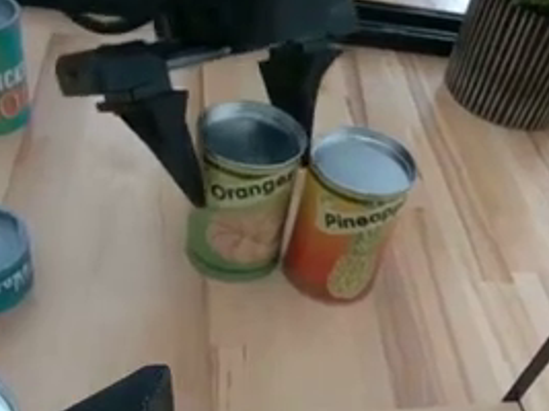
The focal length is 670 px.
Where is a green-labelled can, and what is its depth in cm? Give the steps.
Position in the image: (243, 192)
Endpoints: (237, 277), (256, 102)
Size in the image = √((256 - 237)² + (277 - 102)²) = 176 px
Real size ≈ 11.8 cm
Depth = focal length · real size / size in the image = 670 · 11.8 / 176 = 44.9 cm
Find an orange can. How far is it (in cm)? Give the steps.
Position in the image: (346, 216)
Endpoints: (319, 299), (375, 133)
Size in the image = √((375 - 319)² + (299 - 133)²) = 175 px
Real size ≈ 11.5 cm
Depth = focal length · real size / size in the image = 670 · 11.5 / 175 = 44.0 cm
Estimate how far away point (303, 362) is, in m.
0.419
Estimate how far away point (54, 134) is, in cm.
51.9
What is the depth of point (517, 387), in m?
0.375
